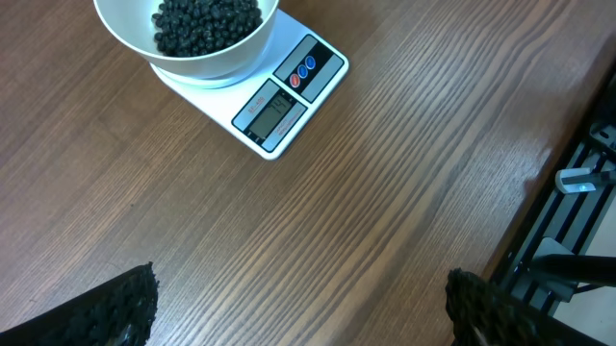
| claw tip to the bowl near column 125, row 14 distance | 33 centimeters. |
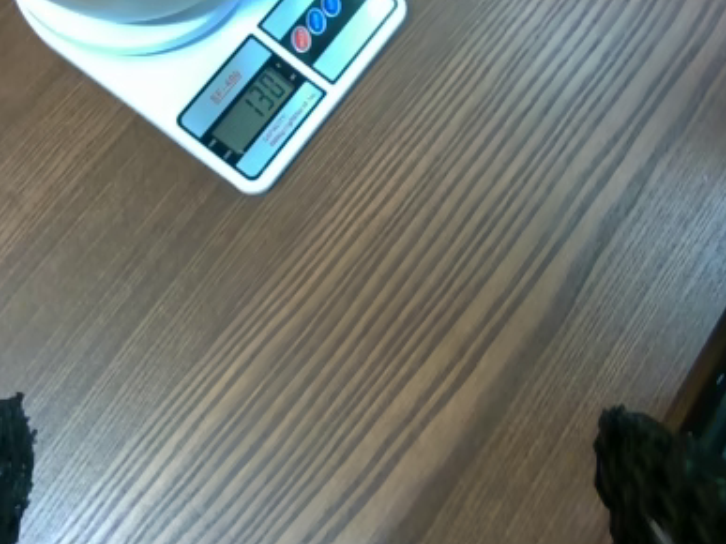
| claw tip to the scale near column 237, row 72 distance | 27 centimeters. |
